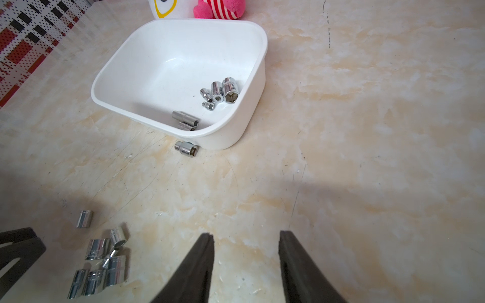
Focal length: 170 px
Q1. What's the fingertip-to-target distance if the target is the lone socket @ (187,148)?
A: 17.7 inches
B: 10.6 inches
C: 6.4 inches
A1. C

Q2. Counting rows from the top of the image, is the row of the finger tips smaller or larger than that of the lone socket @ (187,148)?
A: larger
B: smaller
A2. A

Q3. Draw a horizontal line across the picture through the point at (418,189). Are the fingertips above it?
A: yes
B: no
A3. B

